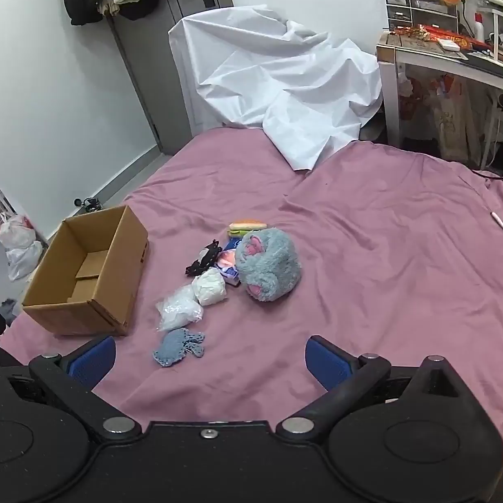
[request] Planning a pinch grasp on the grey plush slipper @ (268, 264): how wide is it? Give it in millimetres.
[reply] 80 mm.
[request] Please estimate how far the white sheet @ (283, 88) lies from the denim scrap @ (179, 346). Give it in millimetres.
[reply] 715 mm.
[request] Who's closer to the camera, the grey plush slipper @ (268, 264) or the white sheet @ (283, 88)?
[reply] The grey plush slipper.
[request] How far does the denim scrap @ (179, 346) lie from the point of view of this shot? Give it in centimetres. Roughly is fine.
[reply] 37 cm.
